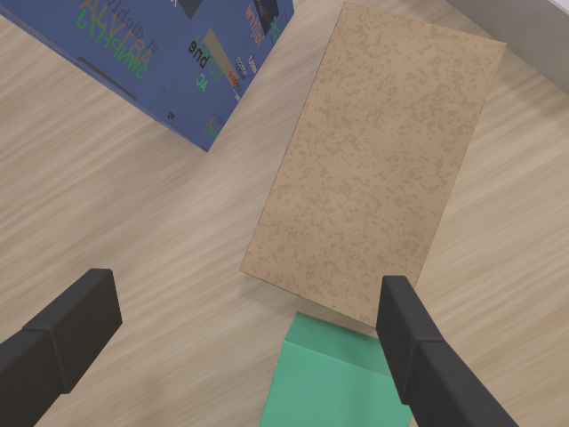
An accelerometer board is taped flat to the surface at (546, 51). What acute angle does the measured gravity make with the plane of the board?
0°

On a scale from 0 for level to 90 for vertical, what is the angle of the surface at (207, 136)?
90°

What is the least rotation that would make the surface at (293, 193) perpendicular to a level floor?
90°

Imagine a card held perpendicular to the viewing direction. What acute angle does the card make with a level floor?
9°

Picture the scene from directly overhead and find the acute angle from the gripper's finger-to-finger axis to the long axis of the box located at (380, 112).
70°

